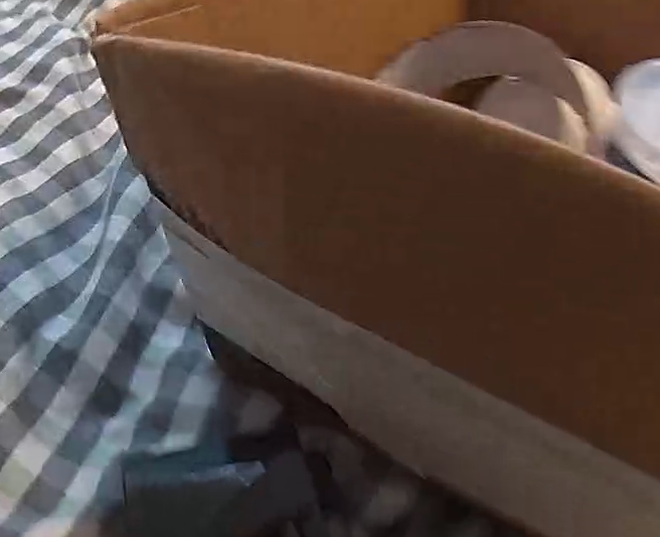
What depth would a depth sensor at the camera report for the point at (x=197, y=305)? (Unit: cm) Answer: 16.3
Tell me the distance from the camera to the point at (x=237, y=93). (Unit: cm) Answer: 9.4
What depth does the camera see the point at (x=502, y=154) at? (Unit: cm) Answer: 7.5
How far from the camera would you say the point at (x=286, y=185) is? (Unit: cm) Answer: 10.1
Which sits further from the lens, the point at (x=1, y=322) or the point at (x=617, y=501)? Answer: point at (x=1, y=322)
